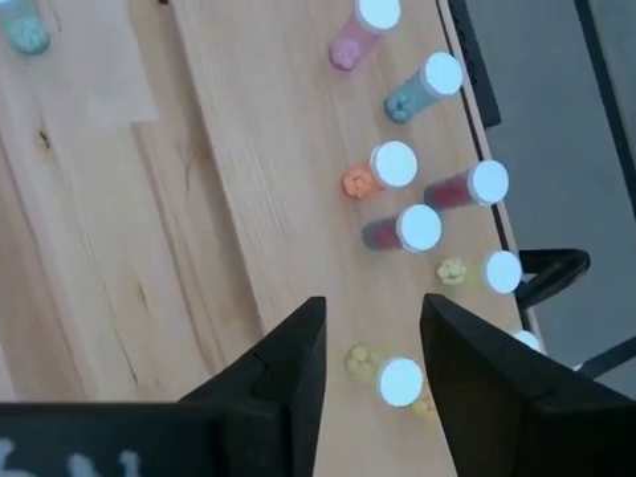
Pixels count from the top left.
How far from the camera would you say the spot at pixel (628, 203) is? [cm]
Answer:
159.0 cm
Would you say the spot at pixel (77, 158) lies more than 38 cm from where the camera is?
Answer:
No
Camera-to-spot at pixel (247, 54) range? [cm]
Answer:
28.6 cm
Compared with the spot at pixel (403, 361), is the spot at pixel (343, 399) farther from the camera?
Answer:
Yes
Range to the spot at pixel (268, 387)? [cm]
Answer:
6.2 cm
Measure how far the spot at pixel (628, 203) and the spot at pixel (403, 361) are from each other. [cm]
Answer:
178.3 cm
